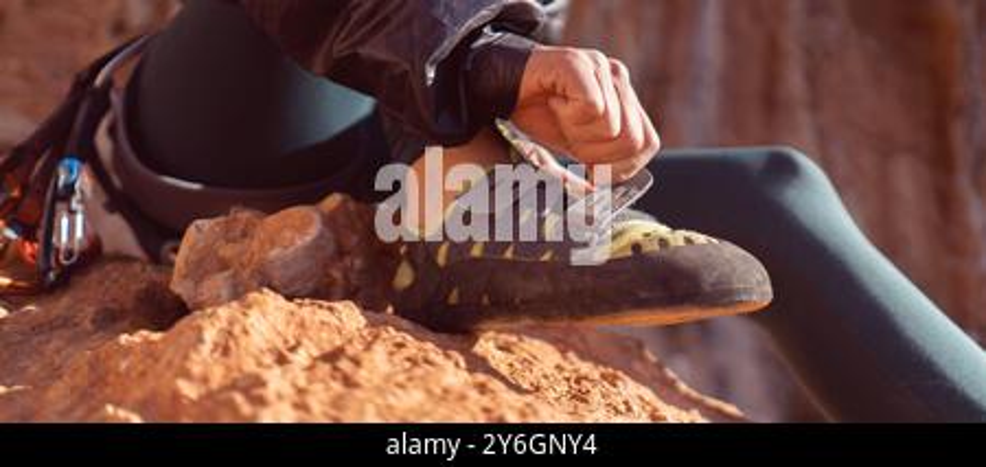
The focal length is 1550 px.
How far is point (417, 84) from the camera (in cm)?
96.9
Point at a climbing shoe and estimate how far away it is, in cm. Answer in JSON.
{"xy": [568, 286], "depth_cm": 97.5}
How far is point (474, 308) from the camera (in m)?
1.021
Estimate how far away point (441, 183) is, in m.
1.025
